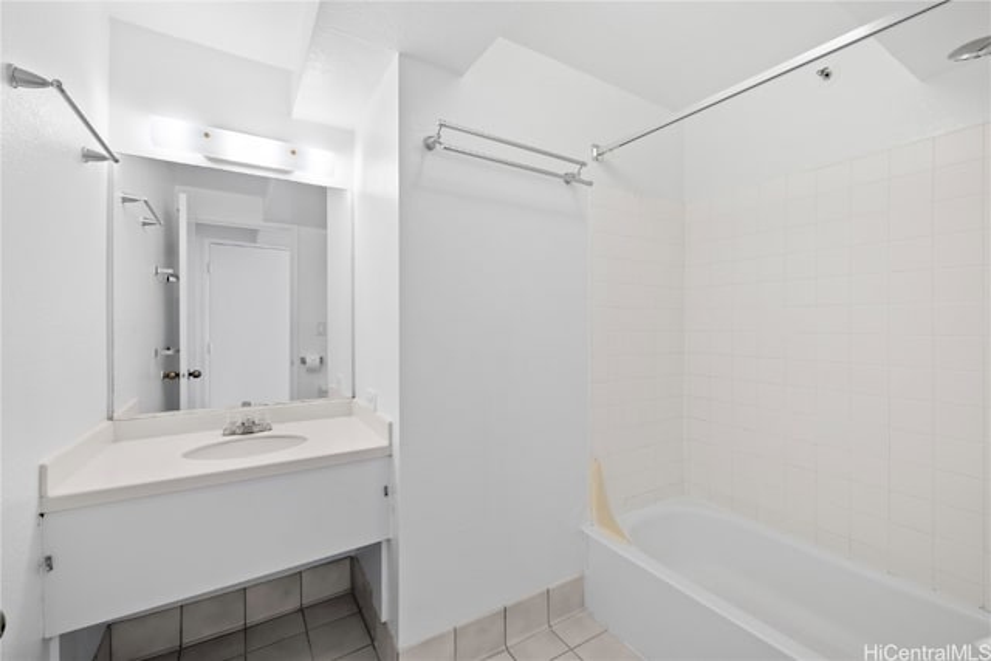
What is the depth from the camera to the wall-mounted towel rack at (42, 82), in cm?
88.4
